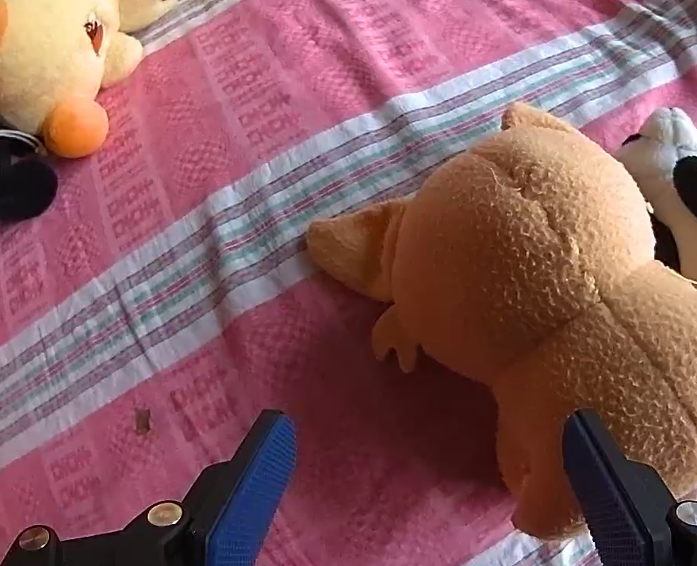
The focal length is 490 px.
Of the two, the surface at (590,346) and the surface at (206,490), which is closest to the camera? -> the surface at (206,490)
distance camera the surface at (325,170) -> 11.4in
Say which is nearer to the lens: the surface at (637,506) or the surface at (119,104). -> the surface at (637,506)
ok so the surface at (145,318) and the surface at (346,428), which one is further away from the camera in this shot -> the surface at (145,318)
